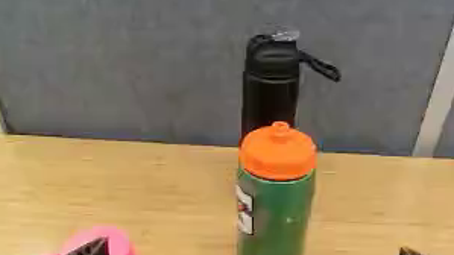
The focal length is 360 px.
How broad is the orange lid? Tell me briefly. Answer: From the image, the width of the orange lid is estimated at 6.4 centimeters.
